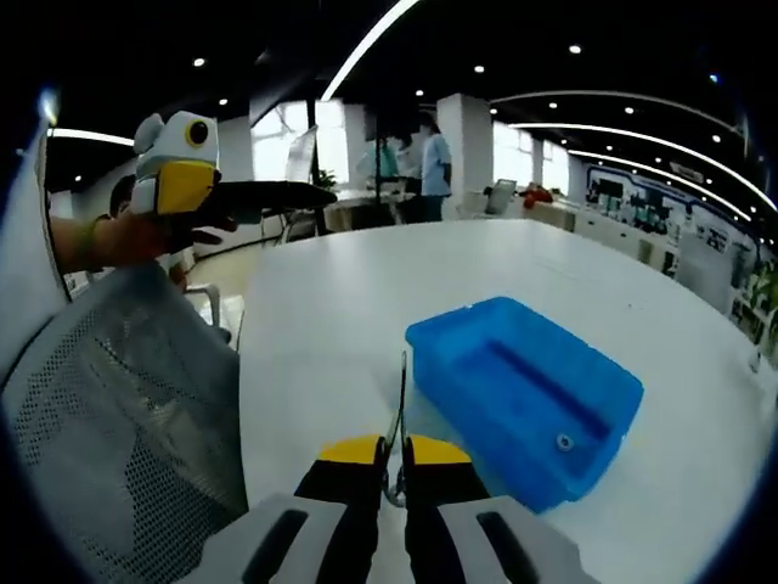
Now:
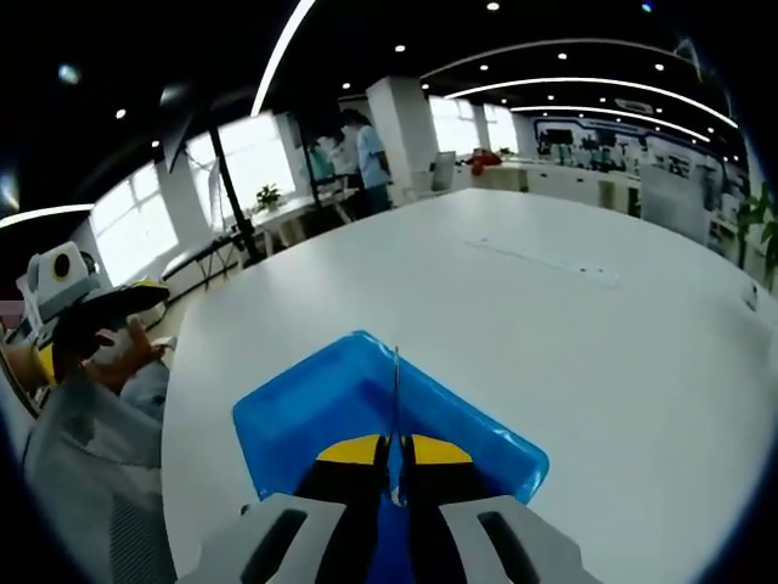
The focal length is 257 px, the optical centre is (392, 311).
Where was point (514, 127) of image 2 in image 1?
[569, 169]
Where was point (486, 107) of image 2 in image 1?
[546, 144]
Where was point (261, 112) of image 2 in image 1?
[332, 98]
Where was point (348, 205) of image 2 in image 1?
[401, 207]
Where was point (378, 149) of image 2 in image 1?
[446, 160]
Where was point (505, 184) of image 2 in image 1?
[553, 223]
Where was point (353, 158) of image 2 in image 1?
[417, 164]
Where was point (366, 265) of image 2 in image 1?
[456, 260]
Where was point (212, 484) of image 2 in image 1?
[327, 417]
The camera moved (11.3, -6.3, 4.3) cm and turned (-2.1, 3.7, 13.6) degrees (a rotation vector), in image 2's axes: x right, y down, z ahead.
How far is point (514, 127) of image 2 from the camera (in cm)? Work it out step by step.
Match in image 1: (569, 169)
Lens distortion: too large to triangulate
Estimated depth ≈ 463.7 cm
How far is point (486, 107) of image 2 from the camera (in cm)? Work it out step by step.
Match in image 1: (546, 144)
Lens distortion: too large to triangulate
Estimated depth ≈ 424.1 cm
